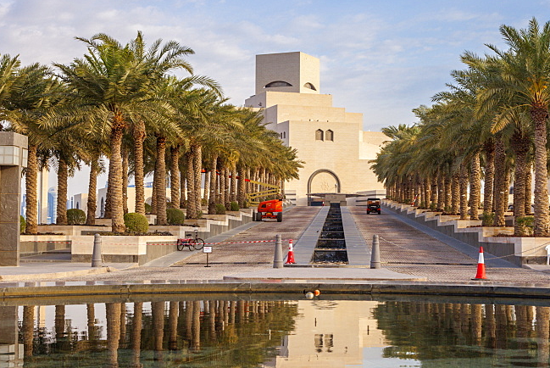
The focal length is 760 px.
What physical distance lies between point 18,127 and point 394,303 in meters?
19.9

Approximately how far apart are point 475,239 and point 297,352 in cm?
2471

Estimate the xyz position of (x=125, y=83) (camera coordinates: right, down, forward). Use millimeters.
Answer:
(-5142, -3449, 26274)

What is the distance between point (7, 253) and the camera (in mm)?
22565

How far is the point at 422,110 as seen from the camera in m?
48.9

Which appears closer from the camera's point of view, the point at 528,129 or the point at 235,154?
the point at 528,129

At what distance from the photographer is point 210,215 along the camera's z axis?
147 ft

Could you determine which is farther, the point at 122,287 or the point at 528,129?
the point at 528,129

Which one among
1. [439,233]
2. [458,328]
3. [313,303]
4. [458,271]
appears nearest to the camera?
[458,328]

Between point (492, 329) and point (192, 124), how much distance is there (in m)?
24.9

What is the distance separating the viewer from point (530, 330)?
1084 centimetres

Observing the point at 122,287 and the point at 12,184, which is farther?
the point at 12,184

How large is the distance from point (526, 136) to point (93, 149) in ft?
65.0

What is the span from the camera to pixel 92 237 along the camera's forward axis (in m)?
25.5

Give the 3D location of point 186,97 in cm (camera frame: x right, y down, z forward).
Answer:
(-380, -375, 3297)

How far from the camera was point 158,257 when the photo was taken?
27.6 m

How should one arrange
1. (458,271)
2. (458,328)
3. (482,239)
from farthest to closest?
(482,239) → (458,271) → (458,328)

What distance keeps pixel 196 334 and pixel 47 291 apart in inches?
247

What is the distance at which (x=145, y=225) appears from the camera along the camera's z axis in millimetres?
28702

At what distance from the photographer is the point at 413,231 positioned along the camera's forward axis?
44.1 m

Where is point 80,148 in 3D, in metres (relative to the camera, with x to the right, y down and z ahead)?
(-8.98, -1.64, 35.63)

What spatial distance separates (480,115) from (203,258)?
37.2 ft

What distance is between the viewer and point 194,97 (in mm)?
33557
